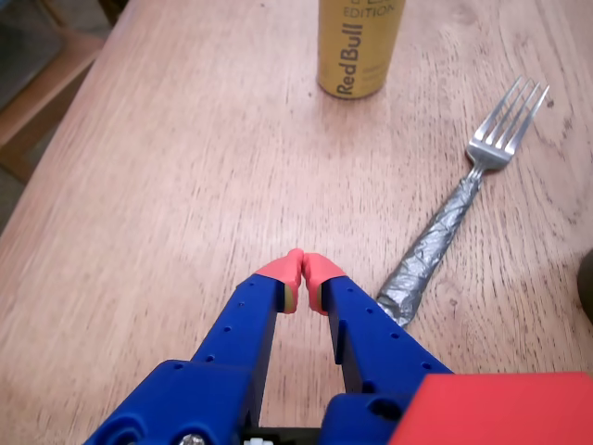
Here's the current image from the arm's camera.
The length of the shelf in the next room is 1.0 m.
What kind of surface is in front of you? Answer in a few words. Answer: A light wooden table
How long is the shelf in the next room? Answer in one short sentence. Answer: The shelf in the next room is 1.0 m long.
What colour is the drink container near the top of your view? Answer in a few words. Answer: Yellow-gold
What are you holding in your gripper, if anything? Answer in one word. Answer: Nothing
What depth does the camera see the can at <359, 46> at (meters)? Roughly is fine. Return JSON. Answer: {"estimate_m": 0.35}
